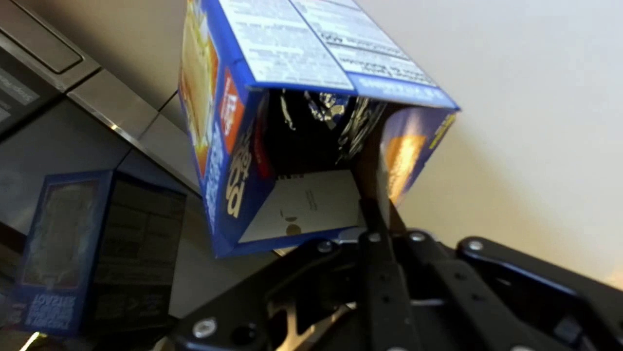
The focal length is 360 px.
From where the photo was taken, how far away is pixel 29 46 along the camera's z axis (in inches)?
9.80

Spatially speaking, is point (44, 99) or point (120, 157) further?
point (120, 157)

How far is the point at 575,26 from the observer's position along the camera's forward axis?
0.219 m

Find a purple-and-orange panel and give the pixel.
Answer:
(408, 146)

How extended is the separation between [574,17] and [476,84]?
0.064 m

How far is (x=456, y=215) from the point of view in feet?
1.116

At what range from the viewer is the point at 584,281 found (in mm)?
101

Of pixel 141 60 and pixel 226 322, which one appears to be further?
pixel 141 60

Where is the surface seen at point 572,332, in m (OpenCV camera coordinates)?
(0.070, 0.042, 0.096)

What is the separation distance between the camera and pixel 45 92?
0.243 metres

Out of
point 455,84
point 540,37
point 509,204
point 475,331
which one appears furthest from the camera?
point 509,204

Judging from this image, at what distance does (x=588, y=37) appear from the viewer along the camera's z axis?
222 mm

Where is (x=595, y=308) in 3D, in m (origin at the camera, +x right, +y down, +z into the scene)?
(0.072, 0.034, 0.092)

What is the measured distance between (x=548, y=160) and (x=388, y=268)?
249 mm

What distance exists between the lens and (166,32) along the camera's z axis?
27.0 centimetres

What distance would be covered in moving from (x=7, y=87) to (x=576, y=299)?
1.014 ft

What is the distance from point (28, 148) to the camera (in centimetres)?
22.7

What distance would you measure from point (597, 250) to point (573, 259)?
2.2cm
